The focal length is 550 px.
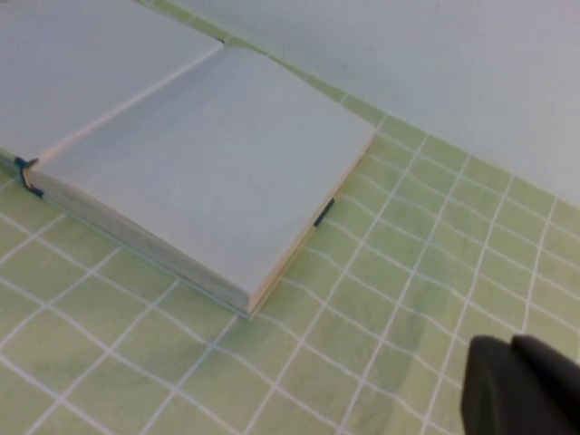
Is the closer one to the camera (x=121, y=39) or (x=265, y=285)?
(x=265, y=285)

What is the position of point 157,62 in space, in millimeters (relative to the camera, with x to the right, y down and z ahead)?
(-119, -152, 502)

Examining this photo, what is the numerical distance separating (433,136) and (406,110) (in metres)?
0.04

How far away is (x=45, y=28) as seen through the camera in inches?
19.30

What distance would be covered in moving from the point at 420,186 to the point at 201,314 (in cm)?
27.5

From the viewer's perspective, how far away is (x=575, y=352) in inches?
17.51

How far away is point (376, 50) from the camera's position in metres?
0.59

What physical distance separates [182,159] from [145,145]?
30mm

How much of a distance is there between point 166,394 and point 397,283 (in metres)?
0.20

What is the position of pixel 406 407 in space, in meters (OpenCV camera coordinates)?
(0.078, 0.117, 0.365)

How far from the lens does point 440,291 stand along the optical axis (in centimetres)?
44.8

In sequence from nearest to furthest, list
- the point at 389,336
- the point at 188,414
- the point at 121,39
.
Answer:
the point at 188,414 → the point at 389,336 → the point at 121,39

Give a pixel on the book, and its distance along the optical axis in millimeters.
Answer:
[181,155], 431 millimeters

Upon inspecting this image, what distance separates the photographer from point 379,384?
37.1 centimetres

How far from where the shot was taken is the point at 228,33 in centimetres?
63.4

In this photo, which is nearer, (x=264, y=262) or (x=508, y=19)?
(x=264, y=262)

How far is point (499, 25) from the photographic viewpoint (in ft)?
1.71

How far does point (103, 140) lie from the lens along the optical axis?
0.42 meters
